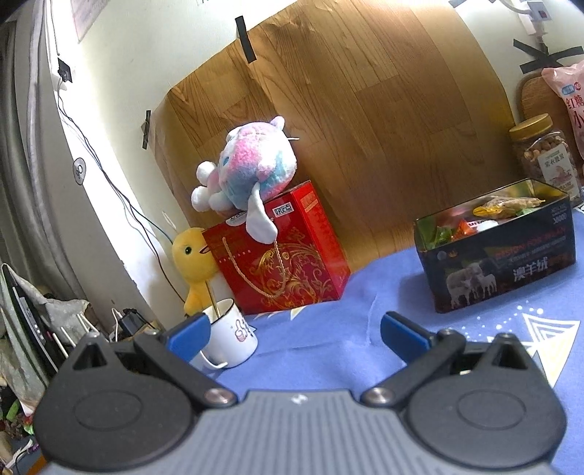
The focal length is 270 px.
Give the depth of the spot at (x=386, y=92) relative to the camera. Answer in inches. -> 15.0 inches
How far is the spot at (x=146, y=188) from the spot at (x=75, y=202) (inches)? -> 9.0 inches
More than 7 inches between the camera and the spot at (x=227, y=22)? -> yes
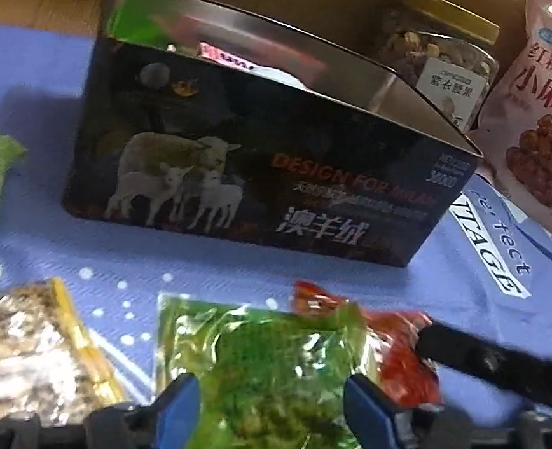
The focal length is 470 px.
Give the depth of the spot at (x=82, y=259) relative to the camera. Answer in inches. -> 6.8 inches
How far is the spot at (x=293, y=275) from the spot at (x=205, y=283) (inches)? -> 1.9 inches
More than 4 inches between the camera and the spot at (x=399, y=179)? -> yes
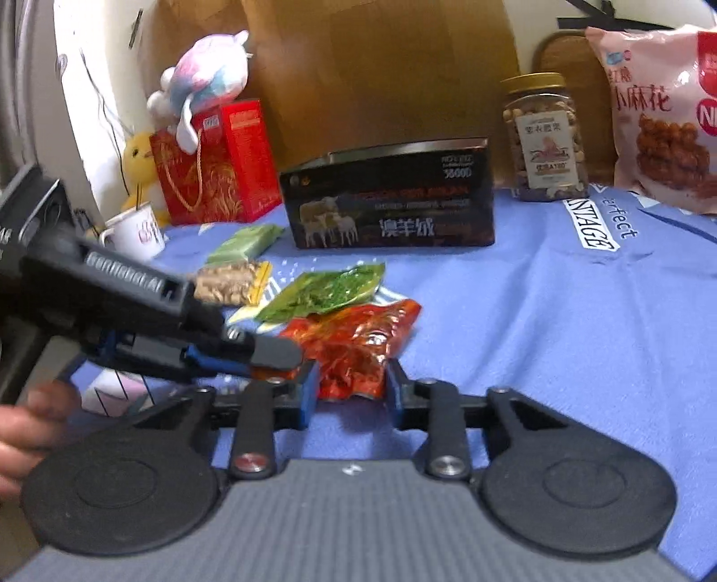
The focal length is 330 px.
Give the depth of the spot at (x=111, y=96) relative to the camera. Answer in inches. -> 23.4 inches
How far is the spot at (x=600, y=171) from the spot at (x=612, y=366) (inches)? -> 14.6 inches
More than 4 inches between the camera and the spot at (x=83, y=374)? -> yes
